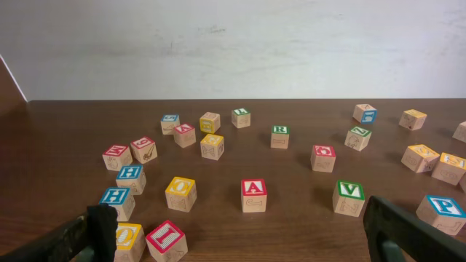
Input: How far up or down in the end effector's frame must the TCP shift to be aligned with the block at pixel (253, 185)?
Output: 12.5 cm down
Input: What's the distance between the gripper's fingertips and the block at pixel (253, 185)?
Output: 21.5 cm
